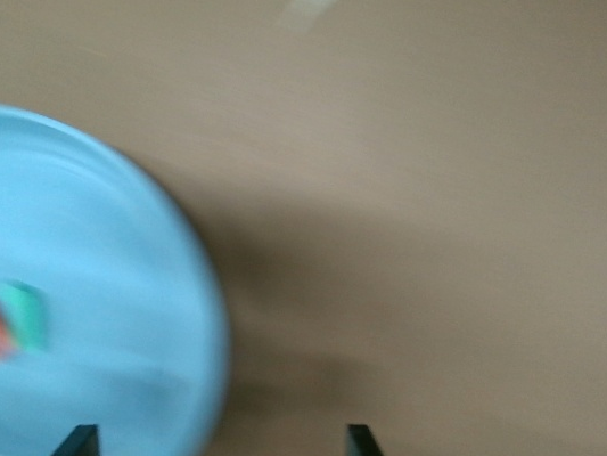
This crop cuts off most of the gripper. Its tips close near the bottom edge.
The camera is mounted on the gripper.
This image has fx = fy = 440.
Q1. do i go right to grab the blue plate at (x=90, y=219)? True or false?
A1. false

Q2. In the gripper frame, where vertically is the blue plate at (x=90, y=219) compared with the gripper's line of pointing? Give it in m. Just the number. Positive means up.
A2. +0.082

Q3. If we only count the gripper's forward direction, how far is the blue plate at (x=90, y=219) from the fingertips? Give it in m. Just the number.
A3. 0.044

